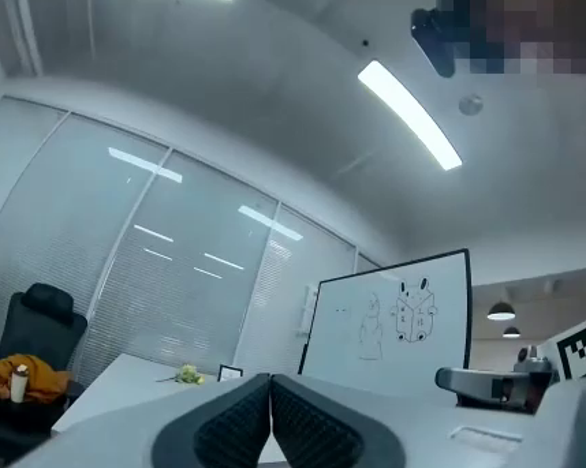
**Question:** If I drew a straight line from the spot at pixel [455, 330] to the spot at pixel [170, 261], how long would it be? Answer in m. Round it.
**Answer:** about 1.79 metres

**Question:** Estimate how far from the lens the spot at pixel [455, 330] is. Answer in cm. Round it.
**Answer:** about 75 centimetres

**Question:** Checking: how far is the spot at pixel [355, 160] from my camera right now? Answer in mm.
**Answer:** about 2504 millimetres

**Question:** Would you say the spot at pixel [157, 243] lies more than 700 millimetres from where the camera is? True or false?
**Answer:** true

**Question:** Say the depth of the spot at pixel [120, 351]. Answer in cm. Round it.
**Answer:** about 96 centimetres

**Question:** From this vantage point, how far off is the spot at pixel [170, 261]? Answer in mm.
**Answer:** about 1358 millimetres

